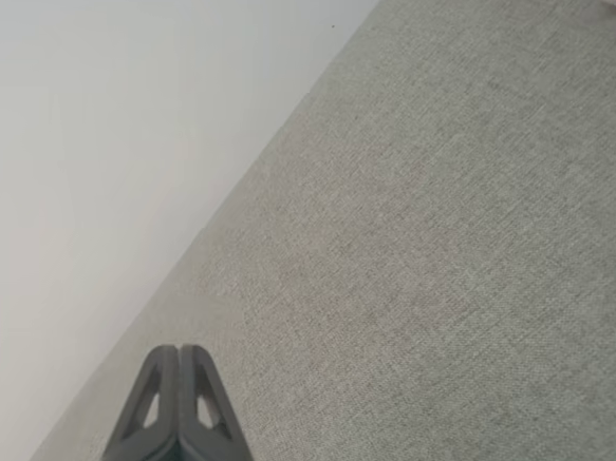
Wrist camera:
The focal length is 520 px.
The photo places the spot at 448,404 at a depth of 18 cm.
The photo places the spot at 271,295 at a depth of 29 cm.
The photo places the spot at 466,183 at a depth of 23 cm.
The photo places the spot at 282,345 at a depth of 25 cm.
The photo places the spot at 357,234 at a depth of 26 cm.
